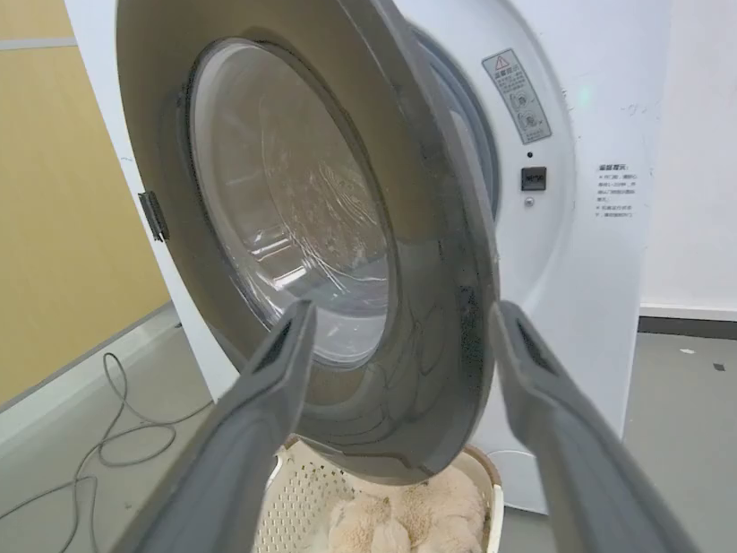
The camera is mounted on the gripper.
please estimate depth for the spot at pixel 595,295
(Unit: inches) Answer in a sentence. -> From the viewpoint of this photo, the spot at pixel 595,295 is 16.0 in away.
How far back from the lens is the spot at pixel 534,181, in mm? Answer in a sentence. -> Measured from the camera, the spot at pixel 534,181 is 403 mm away.
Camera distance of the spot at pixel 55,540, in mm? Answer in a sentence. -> From the lens, the spot at pixel 55,540 is about 711 mm away.
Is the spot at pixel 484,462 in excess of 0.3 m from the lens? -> Yes.
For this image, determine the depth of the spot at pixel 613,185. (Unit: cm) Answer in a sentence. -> Seen from the camera, the spot at pixel 613,185 lies at a depth of 35.9 cm.
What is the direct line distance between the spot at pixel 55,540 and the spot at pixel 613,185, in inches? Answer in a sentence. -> The actual distance between the spot at pixel 55,540 and the spot at pixel 613,185 is close to 37.4 in.
